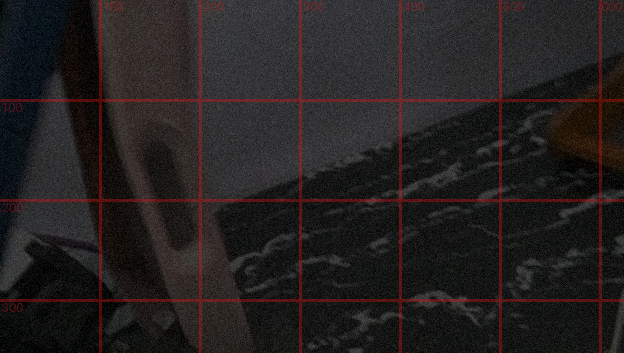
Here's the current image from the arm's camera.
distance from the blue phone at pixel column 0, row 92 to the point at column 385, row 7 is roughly 622mm
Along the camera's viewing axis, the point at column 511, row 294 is 494mm out.
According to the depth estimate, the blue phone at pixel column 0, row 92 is 102mm from the camera.
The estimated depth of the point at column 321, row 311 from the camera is 550mm.
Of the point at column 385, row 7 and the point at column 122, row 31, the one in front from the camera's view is the point at column 122, row 31.
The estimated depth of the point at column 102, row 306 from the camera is 476mm.
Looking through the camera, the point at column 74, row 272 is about 470mm away.
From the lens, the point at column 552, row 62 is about 735mm away.
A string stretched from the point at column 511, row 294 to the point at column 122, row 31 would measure 441mm.
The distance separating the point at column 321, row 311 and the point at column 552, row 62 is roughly 367mm.
